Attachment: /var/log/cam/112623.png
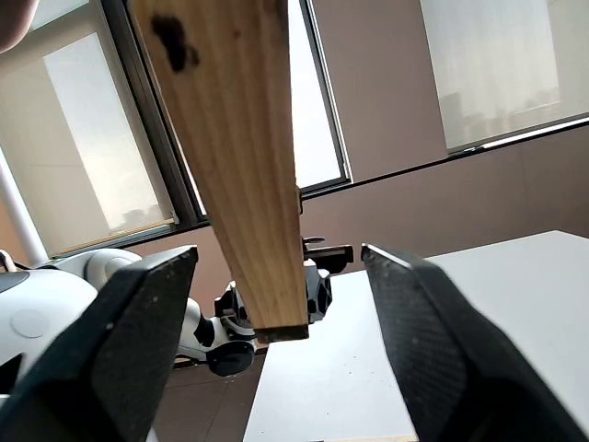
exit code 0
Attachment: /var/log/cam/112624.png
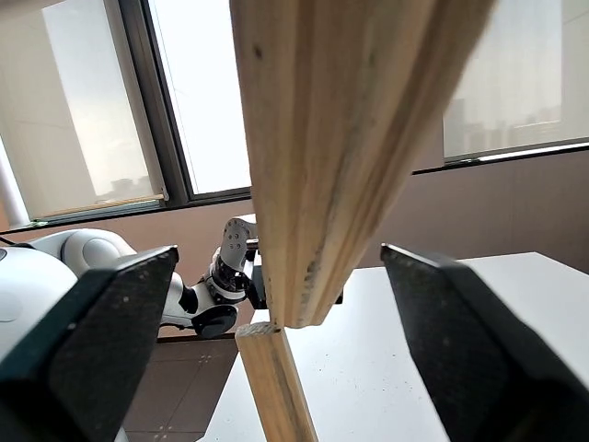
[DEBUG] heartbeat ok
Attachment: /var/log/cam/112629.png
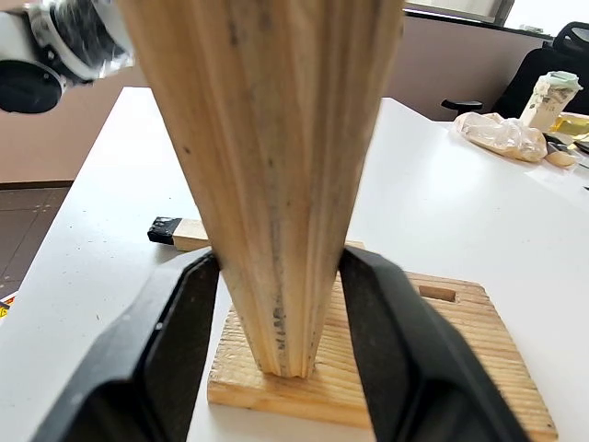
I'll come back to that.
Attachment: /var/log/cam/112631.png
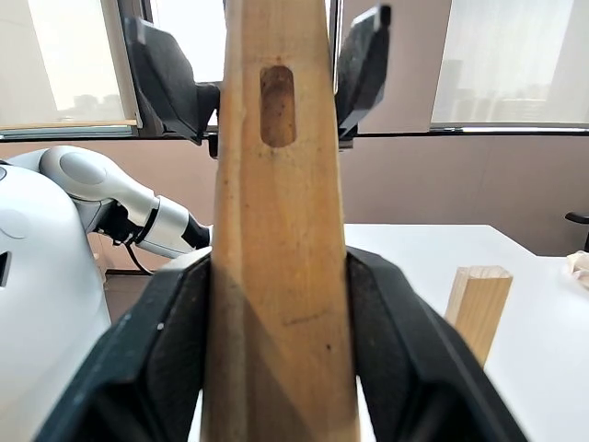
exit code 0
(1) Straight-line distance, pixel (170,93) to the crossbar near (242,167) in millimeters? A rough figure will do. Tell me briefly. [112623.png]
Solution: Looks like 24 millimeters.
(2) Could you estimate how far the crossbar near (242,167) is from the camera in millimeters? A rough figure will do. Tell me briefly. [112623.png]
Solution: It's about 79 millimeters away.
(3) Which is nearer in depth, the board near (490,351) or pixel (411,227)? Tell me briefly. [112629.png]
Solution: That's the board near (490,351).
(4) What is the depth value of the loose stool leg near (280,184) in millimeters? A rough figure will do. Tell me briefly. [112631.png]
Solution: Depth: 89 millimeters.
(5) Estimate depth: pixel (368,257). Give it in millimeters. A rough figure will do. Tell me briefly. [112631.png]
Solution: Roughly 85 millimeters from the viewpoint.
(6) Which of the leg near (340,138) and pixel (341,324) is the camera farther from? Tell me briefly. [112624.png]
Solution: Pixel (341,324) is the farther one.
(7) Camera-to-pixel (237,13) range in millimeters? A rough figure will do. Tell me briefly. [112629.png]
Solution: Close to 42 millimeters.
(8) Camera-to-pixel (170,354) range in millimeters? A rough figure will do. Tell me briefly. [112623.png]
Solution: Close to 84 millimeters.
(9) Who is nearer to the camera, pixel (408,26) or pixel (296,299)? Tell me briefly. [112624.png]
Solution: The nearer one is pixel (408,26).
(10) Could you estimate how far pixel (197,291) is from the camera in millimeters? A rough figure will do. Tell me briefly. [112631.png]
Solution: The depth is 77 millimeters.
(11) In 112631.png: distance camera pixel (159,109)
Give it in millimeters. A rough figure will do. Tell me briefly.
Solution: Approximately 110 millimeters.
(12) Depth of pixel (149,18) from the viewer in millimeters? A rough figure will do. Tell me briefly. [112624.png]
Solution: 1330 millimeters.
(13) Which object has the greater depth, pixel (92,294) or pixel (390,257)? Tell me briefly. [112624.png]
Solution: Pixel (390,257) is further away.
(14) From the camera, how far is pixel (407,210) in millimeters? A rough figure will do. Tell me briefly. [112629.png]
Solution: Looks like 397 millimeters.
